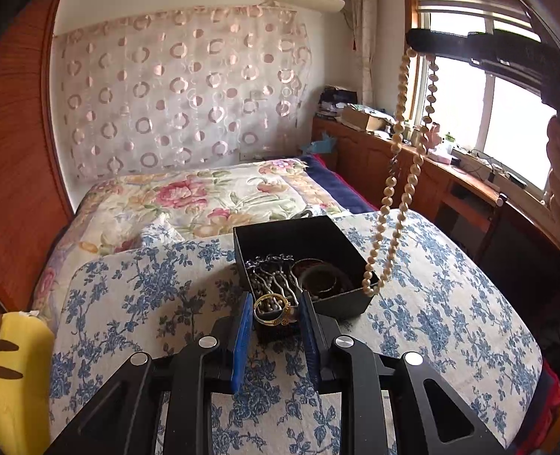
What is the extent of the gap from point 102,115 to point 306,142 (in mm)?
1983

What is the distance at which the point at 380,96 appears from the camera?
1754 mm

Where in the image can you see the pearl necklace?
(390, 182)

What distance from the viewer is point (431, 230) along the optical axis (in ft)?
1.345

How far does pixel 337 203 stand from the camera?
107.3cm

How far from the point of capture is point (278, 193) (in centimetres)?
111.3

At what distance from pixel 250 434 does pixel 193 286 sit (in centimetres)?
18.3

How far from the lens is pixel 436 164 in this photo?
43.63 inches

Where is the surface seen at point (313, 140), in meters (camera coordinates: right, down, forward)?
(0.346, -0.903, 2.237)

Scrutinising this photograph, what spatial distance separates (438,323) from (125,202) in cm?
125.3

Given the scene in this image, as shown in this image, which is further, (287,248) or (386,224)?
(386,224)

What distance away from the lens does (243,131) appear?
1.964 meters

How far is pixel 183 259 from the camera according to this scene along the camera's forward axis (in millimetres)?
298

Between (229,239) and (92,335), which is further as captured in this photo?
(229,239)

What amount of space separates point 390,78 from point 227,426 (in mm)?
2342

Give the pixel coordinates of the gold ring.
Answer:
(273, 310)

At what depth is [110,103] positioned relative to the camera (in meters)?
1.296

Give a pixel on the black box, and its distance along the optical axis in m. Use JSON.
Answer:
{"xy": [295, 234], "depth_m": 0.297}

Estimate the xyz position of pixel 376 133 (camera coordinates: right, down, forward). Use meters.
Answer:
(0.730, -0.725, 1.535)

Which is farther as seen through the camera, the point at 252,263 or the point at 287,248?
the point at 287,248
